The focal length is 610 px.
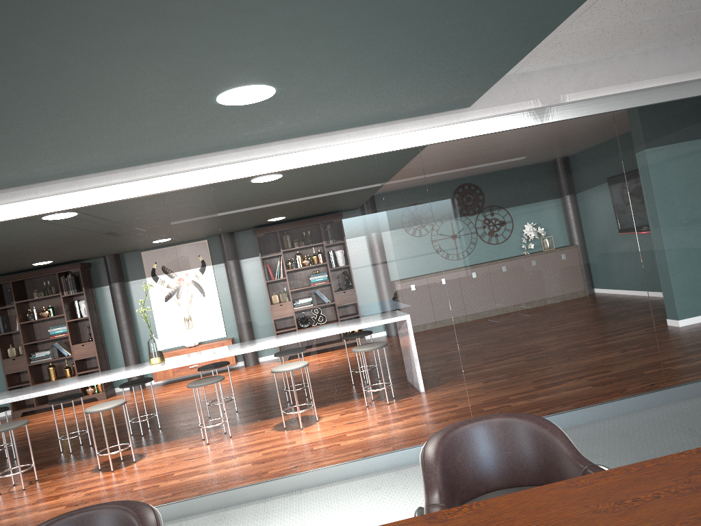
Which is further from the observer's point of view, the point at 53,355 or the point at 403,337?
the point at 53,355

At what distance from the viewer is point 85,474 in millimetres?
4882

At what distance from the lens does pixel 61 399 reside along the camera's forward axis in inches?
226

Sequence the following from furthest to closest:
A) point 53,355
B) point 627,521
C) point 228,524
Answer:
point 53,355 > point 228,524 > point 627,521

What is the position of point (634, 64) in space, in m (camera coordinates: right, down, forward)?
(1.76, -1.23, 3.76)

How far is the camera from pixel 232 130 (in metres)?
3.05

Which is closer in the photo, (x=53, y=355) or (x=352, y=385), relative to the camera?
(x=352, y=385)

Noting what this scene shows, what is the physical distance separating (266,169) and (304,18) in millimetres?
1787

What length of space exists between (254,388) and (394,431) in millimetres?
883

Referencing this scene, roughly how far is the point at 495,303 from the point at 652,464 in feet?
7.93

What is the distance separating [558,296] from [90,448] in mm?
4516

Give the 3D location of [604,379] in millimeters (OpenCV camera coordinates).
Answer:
(1590, 727, 3806)

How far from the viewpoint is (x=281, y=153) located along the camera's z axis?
355 cm

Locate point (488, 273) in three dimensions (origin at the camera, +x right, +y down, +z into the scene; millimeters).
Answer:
(850, 65, 3740)

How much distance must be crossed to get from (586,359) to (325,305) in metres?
1.67

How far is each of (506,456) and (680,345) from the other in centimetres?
273

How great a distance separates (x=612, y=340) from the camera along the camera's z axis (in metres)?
3.82

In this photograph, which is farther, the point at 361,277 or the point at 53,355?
the point at 53,355

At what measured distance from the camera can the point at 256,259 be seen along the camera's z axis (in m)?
3.60

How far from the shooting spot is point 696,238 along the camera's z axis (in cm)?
388

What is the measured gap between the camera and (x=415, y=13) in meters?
1.99

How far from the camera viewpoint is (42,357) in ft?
28.4

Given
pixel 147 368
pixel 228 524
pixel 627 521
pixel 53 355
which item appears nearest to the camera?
pixel 627 521
